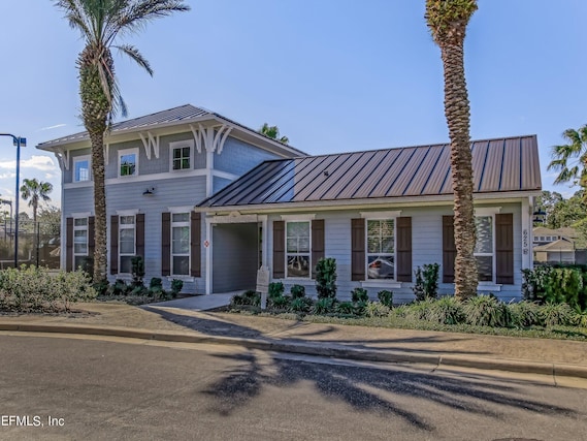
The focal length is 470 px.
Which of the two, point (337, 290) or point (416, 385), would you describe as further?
point (337, 290)

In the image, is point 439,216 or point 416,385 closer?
point 416,385

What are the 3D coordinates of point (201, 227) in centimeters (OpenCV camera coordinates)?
(-318, 25, 1625)

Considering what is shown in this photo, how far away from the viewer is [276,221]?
1493cm

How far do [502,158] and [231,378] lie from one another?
10.8 metres

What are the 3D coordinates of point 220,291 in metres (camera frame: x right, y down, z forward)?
(-2.58, 2.50, 16.50)

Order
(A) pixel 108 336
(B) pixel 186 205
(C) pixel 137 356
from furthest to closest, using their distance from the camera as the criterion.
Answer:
(B) pixel 186 205, (A) pixel 108 336, (C) pixel 137 356

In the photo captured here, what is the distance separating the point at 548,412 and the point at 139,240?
49.4 ft

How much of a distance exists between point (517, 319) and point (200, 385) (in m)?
6.62

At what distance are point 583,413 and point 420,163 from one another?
1041 cm

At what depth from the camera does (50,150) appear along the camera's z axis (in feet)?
64.9

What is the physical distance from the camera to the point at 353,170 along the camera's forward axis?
51.4 feet

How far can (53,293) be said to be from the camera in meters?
12.0

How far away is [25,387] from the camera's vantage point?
19.2 feet

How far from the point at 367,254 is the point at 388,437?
942cm

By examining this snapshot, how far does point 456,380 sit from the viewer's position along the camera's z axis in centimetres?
633

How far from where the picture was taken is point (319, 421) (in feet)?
15.7

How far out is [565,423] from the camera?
4.84m

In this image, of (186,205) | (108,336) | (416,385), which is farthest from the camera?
(186,205)

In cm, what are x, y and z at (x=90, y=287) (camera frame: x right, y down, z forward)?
(-566, 187, 1298)

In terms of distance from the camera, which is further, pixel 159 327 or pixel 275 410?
pixel 159 327

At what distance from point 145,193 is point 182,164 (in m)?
1.78

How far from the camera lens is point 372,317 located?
10.7 m
